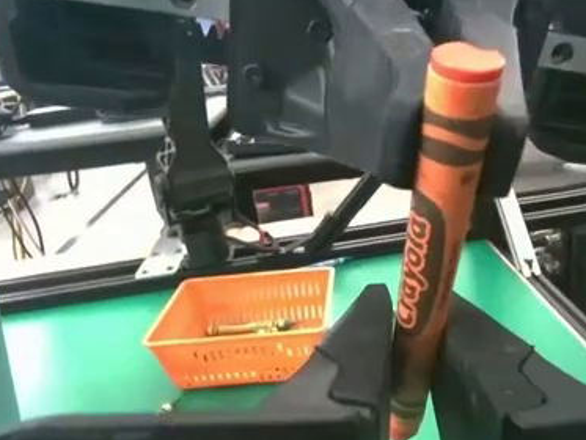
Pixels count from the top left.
(1) How far off is the single orange crayon located at (431,231) from whoever took this picture?
Solution: 7.2 centimeters
(2) Measure the straight-line distance from the single orange crayon located at (431,231) to the point at (124,236).
Solution: 334.4 centimeters
(3) For the log: distance between the point at (539,333) and the point at (446,106)?
Solution: 44.0 centimeters
(4) Find the depth of the point at (475,123).
Solution: 6.1 centimeters
(5) What's the distance to the point at (124,236) from the camera position?
Solution: 325.5 centimeters
(6) I'm trying to figure out if the point at (539,333) or the point at (446,106) is closer to the camera. Which?
Solution: the point at (446,106)
(7) For the point at (110,197) and the point at (118,398), which is farther from the camera?
Solution: the point at (110,197)
